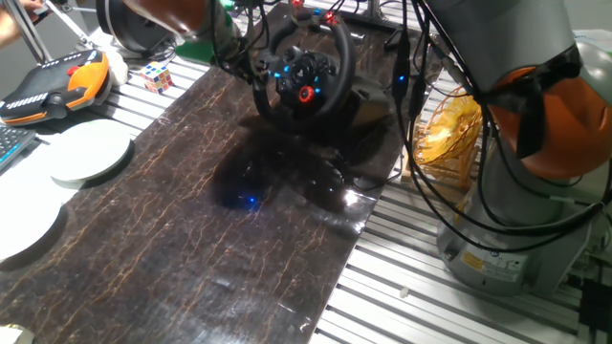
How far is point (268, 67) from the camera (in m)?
0.92
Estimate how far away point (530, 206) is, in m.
0.65
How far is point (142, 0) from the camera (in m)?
0.64
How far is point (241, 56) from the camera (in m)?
0.87
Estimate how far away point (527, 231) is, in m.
0.65
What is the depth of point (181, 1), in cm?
64.9
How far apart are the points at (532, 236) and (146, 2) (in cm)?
66.0
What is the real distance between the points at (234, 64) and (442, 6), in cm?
49.1
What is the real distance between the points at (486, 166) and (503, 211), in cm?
7.6
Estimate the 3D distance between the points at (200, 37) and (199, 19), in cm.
4.9
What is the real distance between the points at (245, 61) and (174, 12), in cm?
23.5
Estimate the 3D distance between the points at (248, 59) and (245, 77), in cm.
11.3
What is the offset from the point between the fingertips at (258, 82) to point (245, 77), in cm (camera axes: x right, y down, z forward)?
-2.8, -0.6, -2.4
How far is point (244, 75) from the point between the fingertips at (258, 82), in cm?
4.2
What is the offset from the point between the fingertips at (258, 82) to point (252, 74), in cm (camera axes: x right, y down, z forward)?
-0.5, -0.4, -7.1
